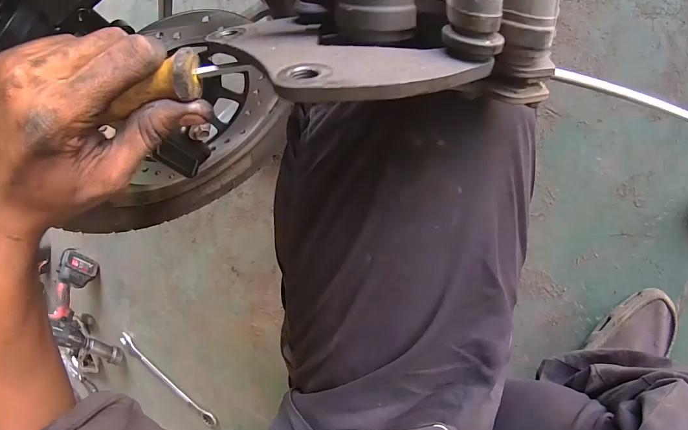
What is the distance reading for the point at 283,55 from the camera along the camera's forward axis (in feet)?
0.435

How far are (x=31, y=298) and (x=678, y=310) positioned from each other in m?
0.646

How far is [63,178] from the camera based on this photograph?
0.145 meters

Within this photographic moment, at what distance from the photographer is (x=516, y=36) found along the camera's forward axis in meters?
0.129

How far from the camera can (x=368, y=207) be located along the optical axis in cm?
22.5

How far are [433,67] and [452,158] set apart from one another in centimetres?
8.9

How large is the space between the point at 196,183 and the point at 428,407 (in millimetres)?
398

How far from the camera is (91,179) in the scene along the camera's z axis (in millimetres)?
158

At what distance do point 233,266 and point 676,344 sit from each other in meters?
0.736

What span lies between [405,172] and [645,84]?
382 mm

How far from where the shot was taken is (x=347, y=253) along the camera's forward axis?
0.783ft

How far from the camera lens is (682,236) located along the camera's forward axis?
363 mm

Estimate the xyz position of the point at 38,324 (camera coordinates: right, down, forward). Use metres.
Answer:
(-0.192, 0.061, 0.190)

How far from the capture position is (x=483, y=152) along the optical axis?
0.206 metres

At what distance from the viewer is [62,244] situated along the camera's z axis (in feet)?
3.641

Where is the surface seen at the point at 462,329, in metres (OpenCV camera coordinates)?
(0.076, 0.072, 0.241)

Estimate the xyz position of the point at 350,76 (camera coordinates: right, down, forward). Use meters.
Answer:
(0.002, -0.042, 0.117)
